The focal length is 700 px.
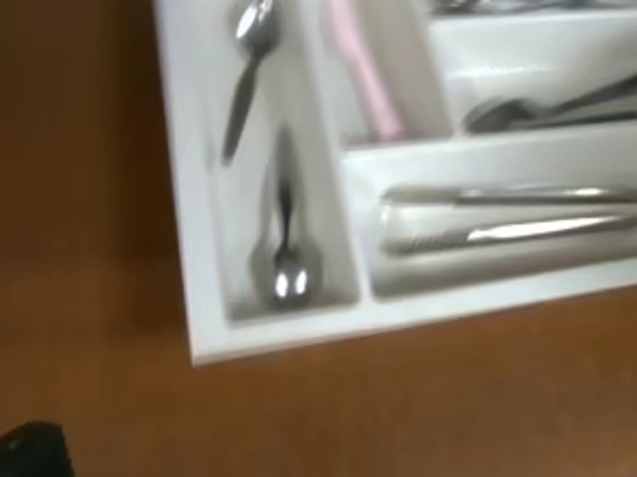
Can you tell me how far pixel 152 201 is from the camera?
44.7cm

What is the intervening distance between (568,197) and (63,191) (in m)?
0.33

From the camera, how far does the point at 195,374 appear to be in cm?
40.3

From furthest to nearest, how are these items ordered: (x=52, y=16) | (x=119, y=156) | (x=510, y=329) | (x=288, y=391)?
1. (x=52, y=16)
2. (x=119, y=156)
3. (x=510, y=329)
4. (x=288, y=391)

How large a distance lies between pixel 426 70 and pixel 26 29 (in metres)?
0.27

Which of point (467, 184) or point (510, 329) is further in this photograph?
point (467, 184)

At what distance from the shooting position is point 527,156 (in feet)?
1.48

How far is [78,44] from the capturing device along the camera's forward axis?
1.625 feet

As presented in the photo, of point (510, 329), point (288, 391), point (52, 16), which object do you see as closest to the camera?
point (288, 391)

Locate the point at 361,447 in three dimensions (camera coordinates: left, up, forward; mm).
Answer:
(-25, -115, 391)

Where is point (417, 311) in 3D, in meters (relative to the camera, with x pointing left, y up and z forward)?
(-0.054, -0.039, 0.373)

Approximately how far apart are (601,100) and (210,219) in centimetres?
31.4

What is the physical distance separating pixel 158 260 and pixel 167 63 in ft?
0.39

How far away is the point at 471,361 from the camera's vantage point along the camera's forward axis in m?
0.42

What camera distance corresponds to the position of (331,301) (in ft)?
1.34

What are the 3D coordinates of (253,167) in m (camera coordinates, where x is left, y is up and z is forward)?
(0.040, 0.046, 0.460)

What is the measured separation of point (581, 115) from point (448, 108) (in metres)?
0.13

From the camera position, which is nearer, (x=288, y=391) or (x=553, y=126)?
(x=288, y=391)

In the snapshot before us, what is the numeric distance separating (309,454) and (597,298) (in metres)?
0.21

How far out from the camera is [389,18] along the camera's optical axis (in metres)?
0.50

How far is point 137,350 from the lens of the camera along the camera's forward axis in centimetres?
40.6

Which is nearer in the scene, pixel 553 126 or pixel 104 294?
pixel 104 294

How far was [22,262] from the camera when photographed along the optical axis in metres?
0.42
